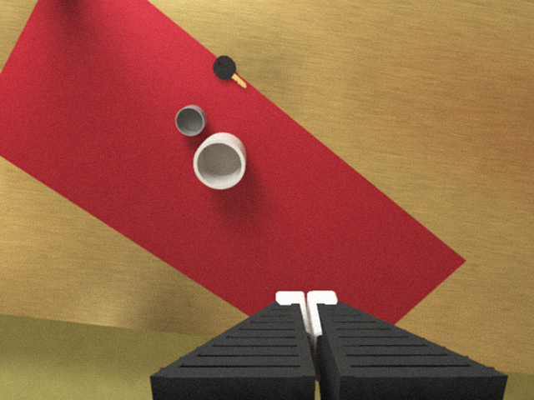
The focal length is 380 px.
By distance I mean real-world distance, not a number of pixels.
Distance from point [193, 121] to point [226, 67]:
79 millimeters
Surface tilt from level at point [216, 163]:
0 degrees
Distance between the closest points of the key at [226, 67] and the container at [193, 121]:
44 millimeters
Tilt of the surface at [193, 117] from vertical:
90 degrees
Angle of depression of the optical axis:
69 degrees
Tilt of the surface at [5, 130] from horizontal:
0 degrees
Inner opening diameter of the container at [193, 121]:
33 millimeters
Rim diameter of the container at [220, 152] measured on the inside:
53 millimeters
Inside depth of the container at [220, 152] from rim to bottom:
40 millimeters
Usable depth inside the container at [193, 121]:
19 millimeters
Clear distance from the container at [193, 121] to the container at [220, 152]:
12 millimeters
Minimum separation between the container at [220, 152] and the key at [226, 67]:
60 millimeters
